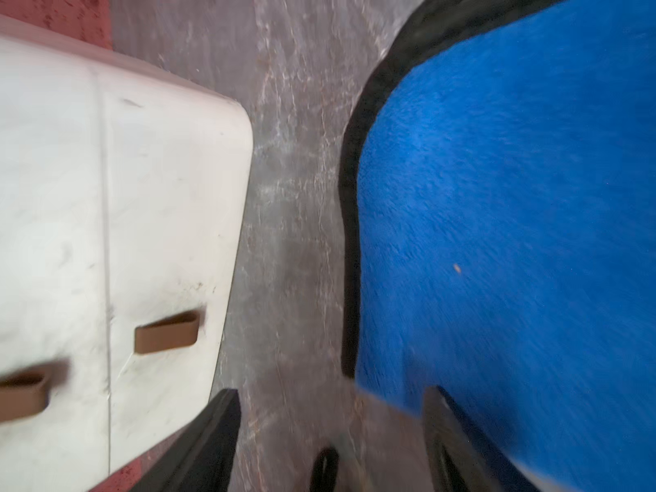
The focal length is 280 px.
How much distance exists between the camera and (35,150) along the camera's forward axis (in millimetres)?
103

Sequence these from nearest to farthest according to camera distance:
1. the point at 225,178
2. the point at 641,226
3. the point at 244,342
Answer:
the point at 641,226 < the point at 225,178 < the point at 244,342

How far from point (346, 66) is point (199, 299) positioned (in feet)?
0.54

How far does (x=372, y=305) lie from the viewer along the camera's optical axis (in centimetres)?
13.5

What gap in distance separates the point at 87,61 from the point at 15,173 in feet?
0.17

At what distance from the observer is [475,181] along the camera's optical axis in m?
0.10

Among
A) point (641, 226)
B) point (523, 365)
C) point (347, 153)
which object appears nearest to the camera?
point (641, 226)

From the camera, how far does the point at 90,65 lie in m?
0.11

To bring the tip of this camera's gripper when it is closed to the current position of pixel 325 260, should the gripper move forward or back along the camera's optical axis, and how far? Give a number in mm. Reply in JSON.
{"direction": "forward", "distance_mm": 57}

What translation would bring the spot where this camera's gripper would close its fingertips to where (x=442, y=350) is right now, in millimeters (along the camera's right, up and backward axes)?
(47, 8, -21)

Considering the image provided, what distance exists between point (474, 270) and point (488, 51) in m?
0.07

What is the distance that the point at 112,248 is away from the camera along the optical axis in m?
0.14

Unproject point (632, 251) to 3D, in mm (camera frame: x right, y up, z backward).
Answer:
(88, -1, -78)

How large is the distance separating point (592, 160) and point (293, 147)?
12.7 centimetres

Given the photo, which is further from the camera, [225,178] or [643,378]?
[225,178]

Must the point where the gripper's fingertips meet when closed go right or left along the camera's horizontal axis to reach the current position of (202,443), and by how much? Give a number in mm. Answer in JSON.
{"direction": "left", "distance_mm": 33}

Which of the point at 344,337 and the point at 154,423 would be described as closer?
the point at 344,337

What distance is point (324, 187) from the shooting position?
14.7 centimetres

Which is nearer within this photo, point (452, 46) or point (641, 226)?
point (641, 226)

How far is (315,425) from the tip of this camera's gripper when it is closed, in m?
0.10

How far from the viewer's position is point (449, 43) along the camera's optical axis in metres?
0.10

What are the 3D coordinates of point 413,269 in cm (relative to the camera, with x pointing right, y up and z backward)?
(3.7, -0.9, -12.0)

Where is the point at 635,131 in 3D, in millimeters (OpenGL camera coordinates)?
(85, 30, -75)

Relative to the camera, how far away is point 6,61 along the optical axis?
0.308 ft

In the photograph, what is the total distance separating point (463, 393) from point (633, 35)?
0.12 meters

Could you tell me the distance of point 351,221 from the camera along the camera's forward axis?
0.14m

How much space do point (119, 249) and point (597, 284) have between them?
196mm
